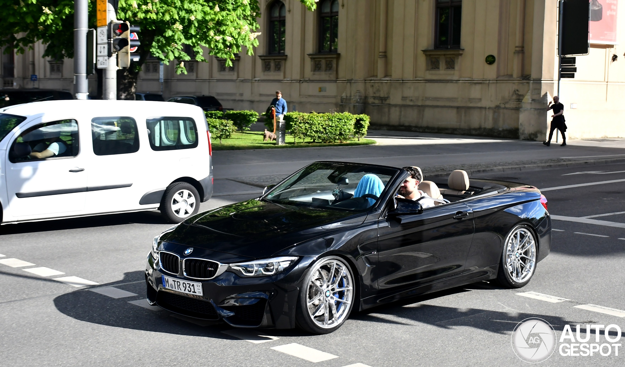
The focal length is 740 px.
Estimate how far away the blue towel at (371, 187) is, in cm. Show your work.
Edge pixels: (371, 173), (358, 197)
Real size ≈ 22.9 cm
Size in pixels = √((371 − 358)² + (197 − 173)²) = 27 px
Distance from the camera = focal length × real size / size in pixels = 740 × 22.9 / 27 = 627.6 cm
